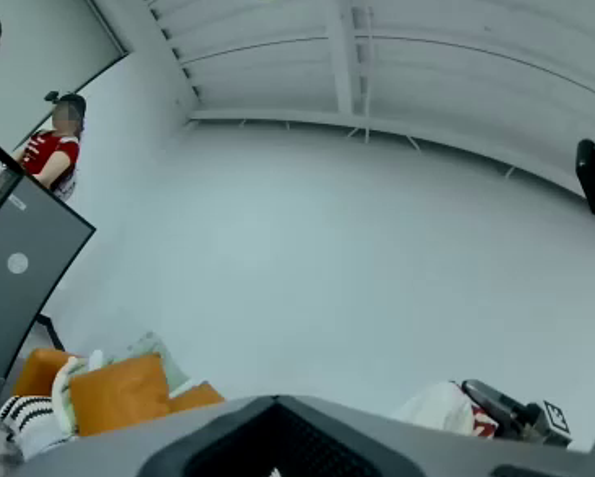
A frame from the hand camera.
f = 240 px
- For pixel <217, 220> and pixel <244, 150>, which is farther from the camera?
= pixel <244, 150>
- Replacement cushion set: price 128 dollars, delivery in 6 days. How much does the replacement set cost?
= 128 dollars
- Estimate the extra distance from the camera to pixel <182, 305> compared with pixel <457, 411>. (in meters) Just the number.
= 1.00
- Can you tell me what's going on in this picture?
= It's a wide-angle view of a room with a big pale wall and a beamed white ceiling, with a pile of cushions at the lower left, a person in a red top at the left, and part of a dark gripper at the bottom.
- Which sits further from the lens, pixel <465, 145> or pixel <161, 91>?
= pixel <161, 91>
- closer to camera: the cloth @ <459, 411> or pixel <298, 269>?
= cloth @ <459, 411>
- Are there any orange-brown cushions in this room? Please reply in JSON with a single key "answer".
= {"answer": "yes"}
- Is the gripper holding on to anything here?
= No object can be clearly seen in the gripper.
